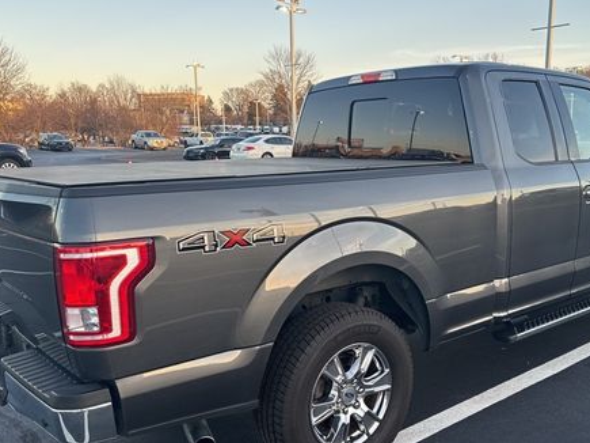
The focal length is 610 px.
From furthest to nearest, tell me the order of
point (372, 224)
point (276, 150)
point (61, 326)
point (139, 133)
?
1. point (139, 133)
2. point (276, 150)
3. point (372, 224)
4. point (61, 326)

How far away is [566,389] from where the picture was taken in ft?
12.5

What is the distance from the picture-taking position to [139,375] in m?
2.32

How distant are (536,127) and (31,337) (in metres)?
3.17

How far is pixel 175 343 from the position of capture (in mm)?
2363

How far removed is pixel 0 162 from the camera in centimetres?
2060

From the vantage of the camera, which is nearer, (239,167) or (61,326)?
(61,326)

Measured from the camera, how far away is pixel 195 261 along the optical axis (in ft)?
7.71

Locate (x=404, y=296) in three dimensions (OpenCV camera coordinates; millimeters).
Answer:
(597, 409, 3245)

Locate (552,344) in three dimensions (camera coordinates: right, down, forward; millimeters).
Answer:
(2025, 963, 4596)

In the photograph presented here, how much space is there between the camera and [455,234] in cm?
324

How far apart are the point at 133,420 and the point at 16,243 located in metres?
0.90

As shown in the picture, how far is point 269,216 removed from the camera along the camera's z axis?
101 inches

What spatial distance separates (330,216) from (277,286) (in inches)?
16.6

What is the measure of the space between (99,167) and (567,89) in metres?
3.17

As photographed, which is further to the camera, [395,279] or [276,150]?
[276,150]

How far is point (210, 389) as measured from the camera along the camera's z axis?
248 cm

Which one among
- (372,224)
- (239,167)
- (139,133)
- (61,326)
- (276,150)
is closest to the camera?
(61,326)

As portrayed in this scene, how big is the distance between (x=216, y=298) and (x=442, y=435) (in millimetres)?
1691

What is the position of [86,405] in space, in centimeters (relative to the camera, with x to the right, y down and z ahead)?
(-77, 68, 227)

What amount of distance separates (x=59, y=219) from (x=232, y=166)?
59.5 inches

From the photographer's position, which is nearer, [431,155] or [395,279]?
[395,279]

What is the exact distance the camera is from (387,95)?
411 centimetres
